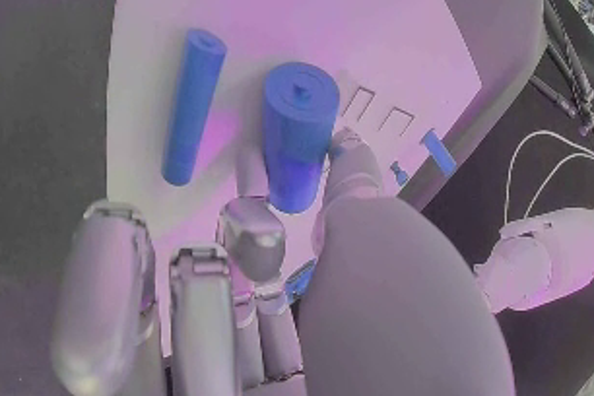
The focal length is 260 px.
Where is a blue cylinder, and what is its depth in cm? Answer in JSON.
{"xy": [204, 55], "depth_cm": 6.8}
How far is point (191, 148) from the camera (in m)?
0.088
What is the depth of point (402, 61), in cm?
15.0
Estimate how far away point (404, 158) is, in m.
0.275
